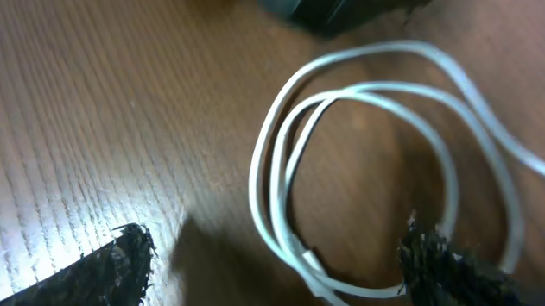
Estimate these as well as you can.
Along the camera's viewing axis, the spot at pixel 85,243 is 11.3 cm out.
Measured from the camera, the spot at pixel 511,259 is 12.2 cm away.
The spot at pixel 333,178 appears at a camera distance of 12.5 cm.
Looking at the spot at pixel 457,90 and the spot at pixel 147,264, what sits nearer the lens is the spot at pixel 147,264.
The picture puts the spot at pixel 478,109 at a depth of 13.6 cm.
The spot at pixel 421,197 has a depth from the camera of 12.5 cm.
